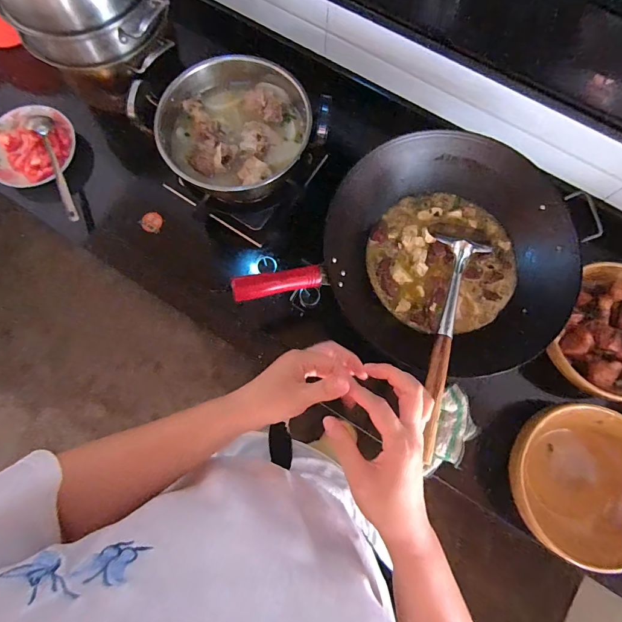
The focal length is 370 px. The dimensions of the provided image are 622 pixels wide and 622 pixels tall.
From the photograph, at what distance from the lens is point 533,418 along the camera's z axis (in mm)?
599

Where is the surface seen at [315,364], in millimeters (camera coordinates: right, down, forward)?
(4, 55, 394)

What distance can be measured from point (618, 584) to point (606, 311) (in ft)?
3.079

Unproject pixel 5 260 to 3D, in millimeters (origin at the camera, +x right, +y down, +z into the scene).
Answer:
(-1207, -203, 1449)

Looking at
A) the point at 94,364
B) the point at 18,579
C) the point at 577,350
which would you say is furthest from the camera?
the point at 94,364

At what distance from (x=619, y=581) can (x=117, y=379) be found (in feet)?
5.656

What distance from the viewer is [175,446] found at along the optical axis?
1.177 feet

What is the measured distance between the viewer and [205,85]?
62.5cm

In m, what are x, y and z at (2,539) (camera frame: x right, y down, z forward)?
(-0.210, 0.154, 0.255)

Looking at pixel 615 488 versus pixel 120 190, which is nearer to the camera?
pixel 615 488

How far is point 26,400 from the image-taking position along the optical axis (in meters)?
1.392

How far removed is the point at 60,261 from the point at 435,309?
1.524 metres

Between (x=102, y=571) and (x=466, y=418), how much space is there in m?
0.564

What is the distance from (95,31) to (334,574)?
82.4cm

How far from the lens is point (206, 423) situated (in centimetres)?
37.1

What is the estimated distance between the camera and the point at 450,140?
23.29 inches

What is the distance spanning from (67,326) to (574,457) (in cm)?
163.3

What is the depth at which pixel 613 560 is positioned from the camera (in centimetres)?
58.6

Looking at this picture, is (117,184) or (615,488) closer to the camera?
(615,488)

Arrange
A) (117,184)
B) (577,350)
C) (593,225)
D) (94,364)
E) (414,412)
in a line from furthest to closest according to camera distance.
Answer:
(94,364), (117,184), (577,350), (593,225), (414,412)

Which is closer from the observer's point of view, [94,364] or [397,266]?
[397,266]

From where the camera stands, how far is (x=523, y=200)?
1.961ft

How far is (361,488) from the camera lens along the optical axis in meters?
0.324
